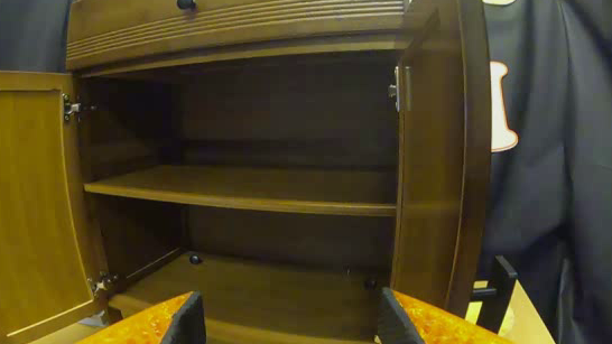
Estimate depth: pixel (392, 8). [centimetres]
37.8 cm.
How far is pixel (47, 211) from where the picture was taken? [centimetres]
54.4 cm.
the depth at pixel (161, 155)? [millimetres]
884 mm.
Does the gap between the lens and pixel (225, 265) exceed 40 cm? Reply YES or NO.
YES.
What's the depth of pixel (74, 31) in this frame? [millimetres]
493 mm.
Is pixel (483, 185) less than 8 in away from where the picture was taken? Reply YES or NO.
YES.
